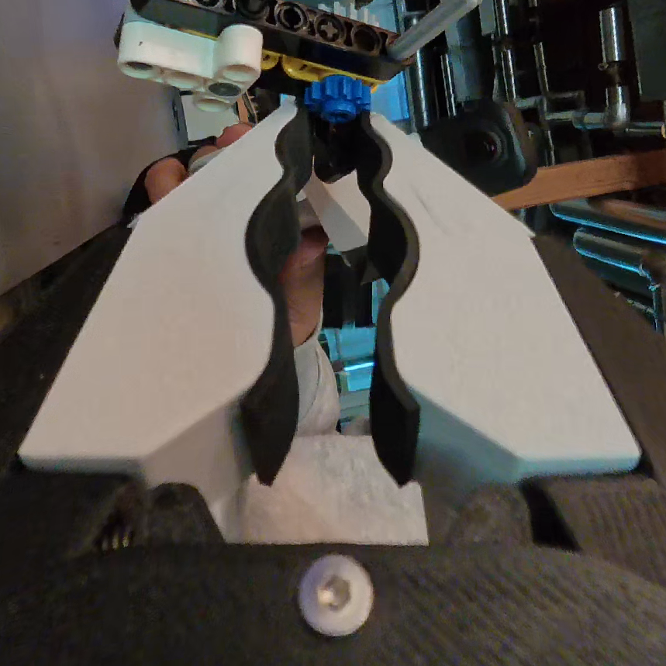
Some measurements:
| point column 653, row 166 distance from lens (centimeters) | 306 |
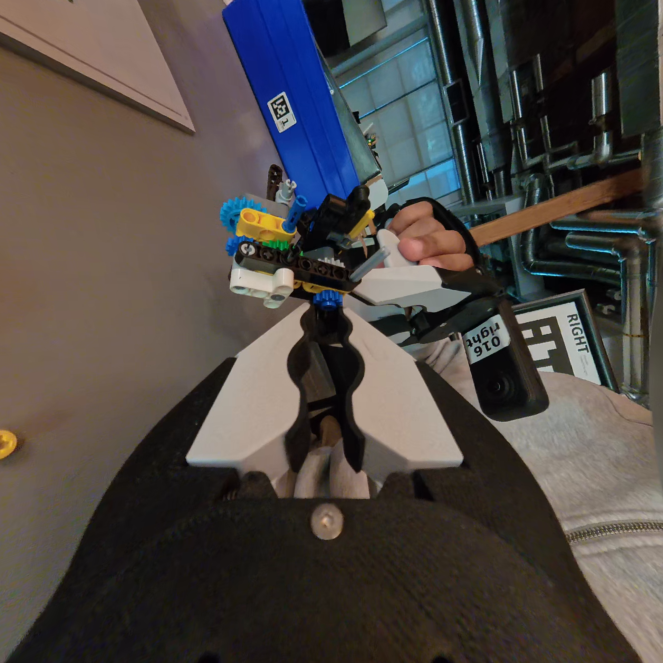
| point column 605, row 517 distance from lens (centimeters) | 20 |
